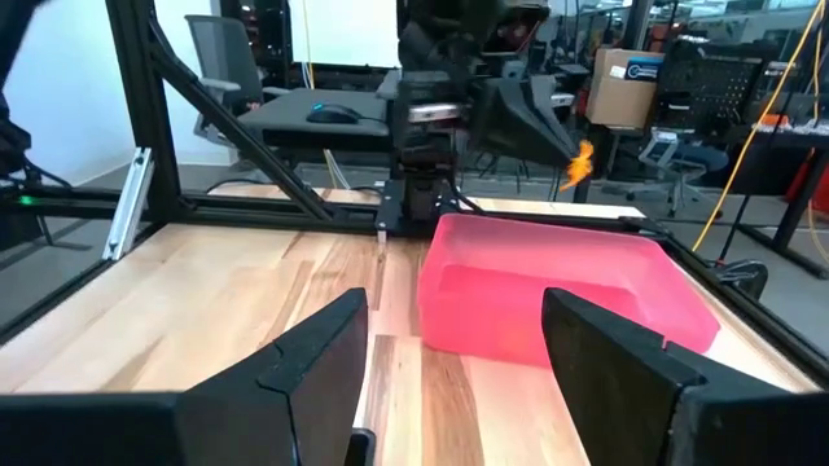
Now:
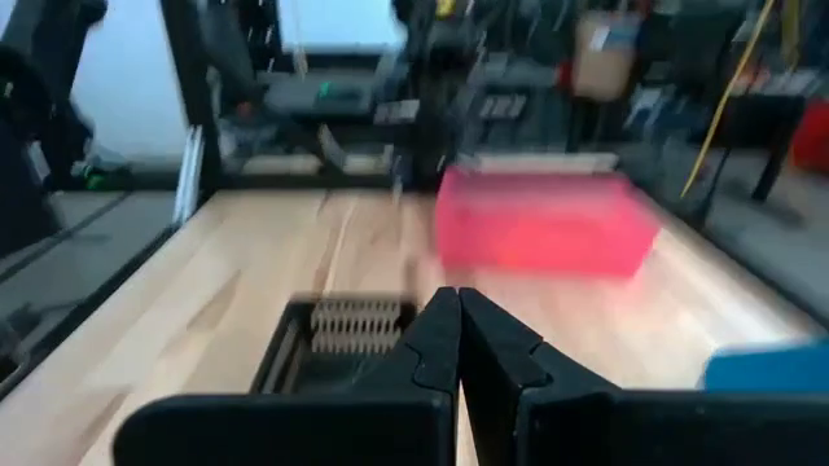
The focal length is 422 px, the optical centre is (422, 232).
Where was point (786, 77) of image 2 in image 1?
[811, 125]
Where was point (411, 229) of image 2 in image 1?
[390, 294]
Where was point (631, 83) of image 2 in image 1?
[651, 115]
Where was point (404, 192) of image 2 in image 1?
[388, 242]
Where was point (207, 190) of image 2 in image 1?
[155, 223]
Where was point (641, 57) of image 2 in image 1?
[663, 90]
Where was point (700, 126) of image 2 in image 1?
[718, 165]
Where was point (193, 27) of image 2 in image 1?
[143, 30]
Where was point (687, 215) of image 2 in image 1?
[736, 294]
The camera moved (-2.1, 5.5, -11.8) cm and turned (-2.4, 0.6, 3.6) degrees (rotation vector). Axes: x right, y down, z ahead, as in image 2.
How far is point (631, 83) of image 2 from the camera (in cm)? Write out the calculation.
Same point in image 1: (651, 115)
Lens distortion: small
Corrected for the turn = (651, 115) rotated by (2.4, -0.6, -3.6) degrees = (640, 82)
Parallax in x = 640 − 631 = 9 px, too small to triangulate
Estimated depth ≈ 214.4 cm
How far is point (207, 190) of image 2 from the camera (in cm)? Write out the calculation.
Same point in image 1: (155, 223)
Lens distortion: small
Corrected for the turn = (155, 223) rotated by (2.4, -0.6, -3.6) degrees = (148, 222)
Parallax in x = 148 − 207 = -59 px
Pixels from centre = 148 − 422 = -274 px
Depth = (focal length × move right − pixels from centre × move ahead) ÷ parallax = (422 × (-2.1) − (-274) × (-11.8)) ÷ (-59) = (-886.2 − 3233.2) ÷ (-59) = -4119.4 ÷ (-59) = 69.8 cm
